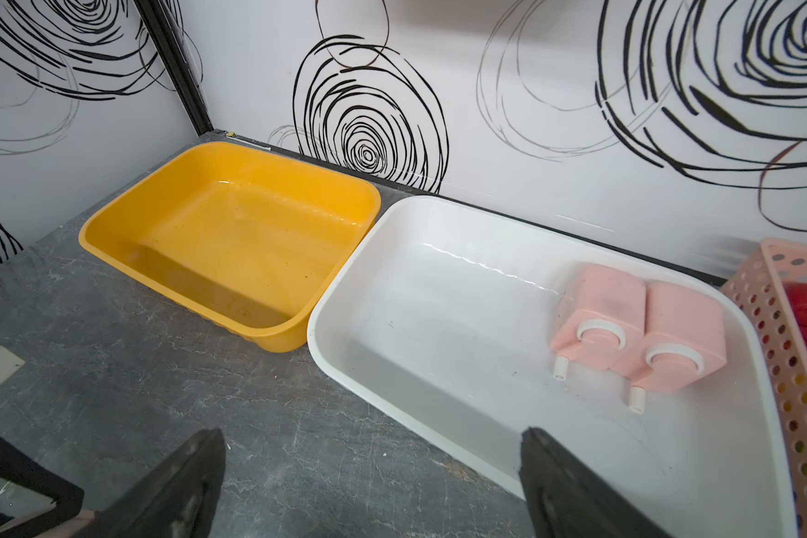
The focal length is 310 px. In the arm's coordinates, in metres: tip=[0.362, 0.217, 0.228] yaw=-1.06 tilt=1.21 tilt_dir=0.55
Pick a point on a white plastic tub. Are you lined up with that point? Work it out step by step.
White plastic tub: at (440, 337)
Spot straight below the gripper: (392, 524)
Offset right in the picture ≈ 0.062 m
Offset up in the picture ≈ 0.157 m
Picture right, in the arm's axes = (cos(yaw), sin(yaw)) = (cos(-1.06), sin(-1.06)) = (0.489, -0.872)
Picture up, in the arm's axes = (-sin(yaw), cos(yaw)) = (0.872, 0.489)
Move = offset right · picture right + offset up · picture up = 0.062 · (0.489, -0.872) + 0.157 · (0.872, 0.489) = (0.167, 0.023) m
Goal = tip + move = (0.362, 0.217) + (0.167, 0.023) = (0.529, 0.240) m
Distance to move = √(0.167² + 0.023²) = 0.169 m
Lined up (within 0.02 m)? 0.169 ≥ 0.02, so no
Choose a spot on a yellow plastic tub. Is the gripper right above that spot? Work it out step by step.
Yellow plastic tub: at (235, 241)
Spot straight below the gripper: (392, 524)
Offset right in the picture ≈ -0.225 m
Offset up in the picture ≈ 0.312 m
Picture right, in the arm's axes = (cos(yaw), sin(yaw)) = (cos(-1.06), sin(-1.06)) = (0.489, -0.872)
Picture up, in the arm's axes = (-sin(yaw), cos(yaw)) = (0.872, 0.489)
Move = offset right · picture right + offset up · picture up = -0.225 · (0.489, -0.872) + 0.312 · (0.872, 0.489) = (0.162, 0.349) m
Goal = tip + move = (0.362, 0.217) + (0.162, 0.349) = (0.524, 0.566) m
Distance to move = √(0.162² + 0.349²) = 0.385 m
Lined up (within 0.02 m)? 0.385 ≥ 0.02, so no
